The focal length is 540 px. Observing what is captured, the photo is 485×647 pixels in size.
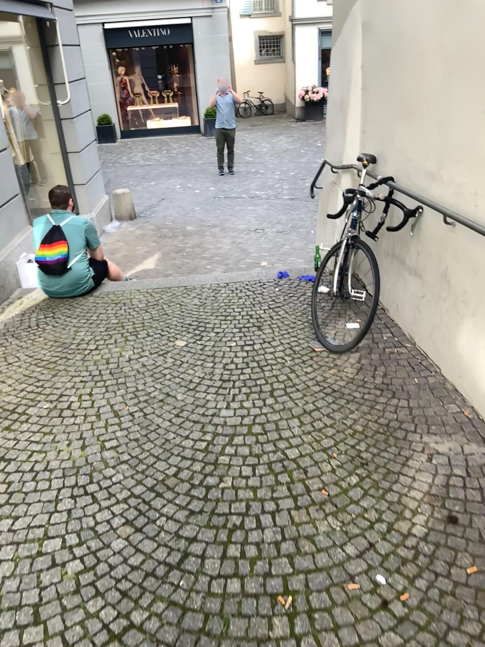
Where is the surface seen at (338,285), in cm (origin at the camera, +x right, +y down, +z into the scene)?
(69, -22, 385)

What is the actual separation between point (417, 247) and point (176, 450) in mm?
1694

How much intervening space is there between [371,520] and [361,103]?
308 centimetres

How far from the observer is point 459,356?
260 centimetres

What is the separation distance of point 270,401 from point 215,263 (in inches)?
95.2

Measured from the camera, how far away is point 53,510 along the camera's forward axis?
6.88 feet

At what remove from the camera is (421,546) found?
182 centimetres

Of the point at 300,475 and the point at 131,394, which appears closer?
the point at 300,475

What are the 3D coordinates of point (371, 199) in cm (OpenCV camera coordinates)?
(78, -70, 325)

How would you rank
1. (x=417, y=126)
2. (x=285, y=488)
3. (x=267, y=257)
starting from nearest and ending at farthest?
(x=285, y=488), (x=417, y=126), (x=267, y=257)

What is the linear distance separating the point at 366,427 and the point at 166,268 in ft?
9.47

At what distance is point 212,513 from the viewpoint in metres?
2.04

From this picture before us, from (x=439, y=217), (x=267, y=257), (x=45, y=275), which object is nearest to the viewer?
(x=439, y=217)

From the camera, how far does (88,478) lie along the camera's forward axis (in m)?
2.27

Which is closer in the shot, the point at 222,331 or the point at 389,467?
the point at 389,467

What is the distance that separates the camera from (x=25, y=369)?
3238mm

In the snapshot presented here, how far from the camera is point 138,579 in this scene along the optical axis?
5.84ft

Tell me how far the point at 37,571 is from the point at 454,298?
211 cm

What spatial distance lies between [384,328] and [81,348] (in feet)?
6.40

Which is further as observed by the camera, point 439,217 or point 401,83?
point 401,83

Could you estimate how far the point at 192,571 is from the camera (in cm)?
179

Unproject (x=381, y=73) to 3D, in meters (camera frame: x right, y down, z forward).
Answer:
(0.88, -1.53, 3.40)

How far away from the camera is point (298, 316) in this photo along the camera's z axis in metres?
3.76
